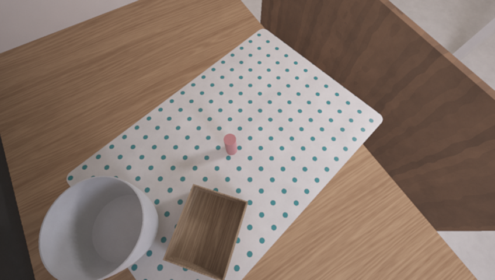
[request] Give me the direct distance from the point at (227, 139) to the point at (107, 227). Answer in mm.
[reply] 321 millimetres
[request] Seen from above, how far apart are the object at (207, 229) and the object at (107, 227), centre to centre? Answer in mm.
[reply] 185 millimetres
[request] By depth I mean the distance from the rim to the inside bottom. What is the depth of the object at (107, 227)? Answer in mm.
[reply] 114 millimetres
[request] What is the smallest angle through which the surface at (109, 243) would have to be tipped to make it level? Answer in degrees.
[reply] 0°
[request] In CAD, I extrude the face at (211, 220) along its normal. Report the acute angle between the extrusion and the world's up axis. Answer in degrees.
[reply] 0°
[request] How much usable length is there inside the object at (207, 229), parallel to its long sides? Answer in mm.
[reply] 143 millimetres
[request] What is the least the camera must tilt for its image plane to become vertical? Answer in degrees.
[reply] 68°
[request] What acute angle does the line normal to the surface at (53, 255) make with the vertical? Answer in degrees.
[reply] 87°
